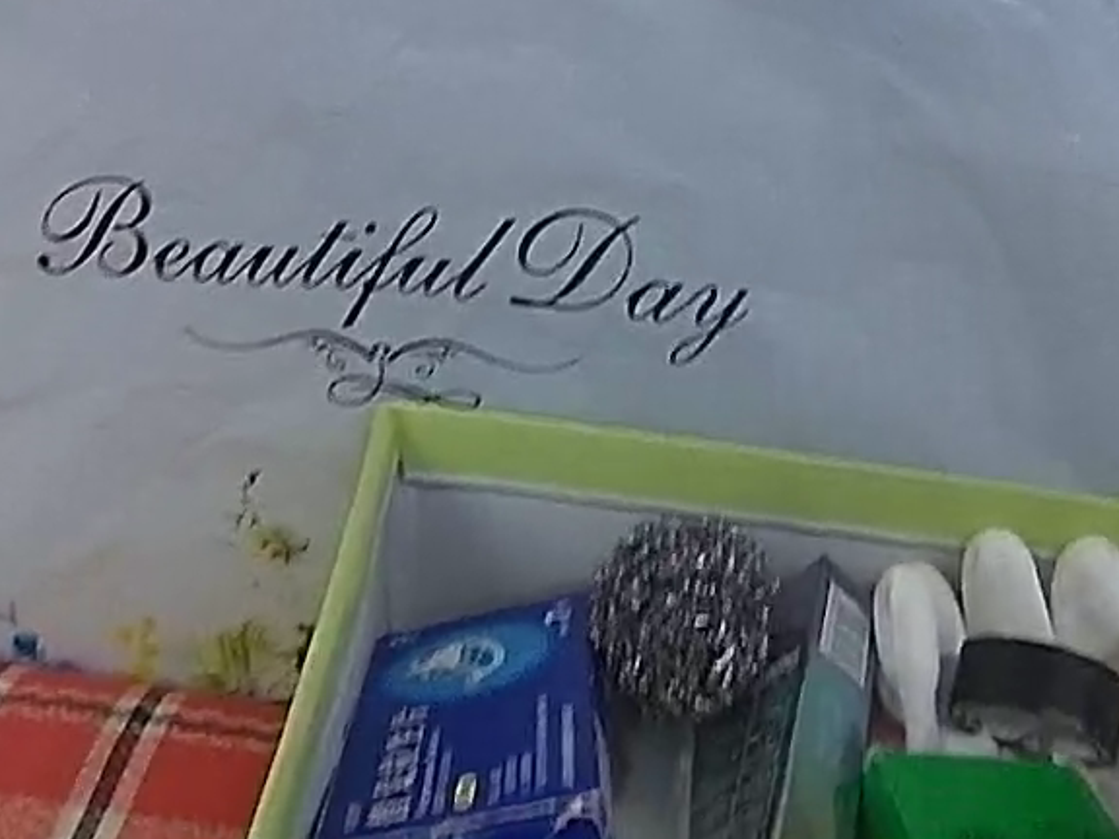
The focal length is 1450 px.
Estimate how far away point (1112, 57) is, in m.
0.305
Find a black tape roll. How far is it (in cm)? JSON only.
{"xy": [1034, 696], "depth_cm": 34.1}
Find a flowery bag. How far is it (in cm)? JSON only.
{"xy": [461, 138], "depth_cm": 32.5}
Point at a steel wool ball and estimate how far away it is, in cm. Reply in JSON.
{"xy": [678, 612], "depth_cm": 31.9}
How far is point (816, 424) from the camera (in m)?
0.360
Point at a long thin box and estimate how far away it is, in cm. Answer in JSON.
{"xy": [774, 797], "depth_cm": 30.0}
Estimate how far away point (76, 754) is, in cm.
37.6
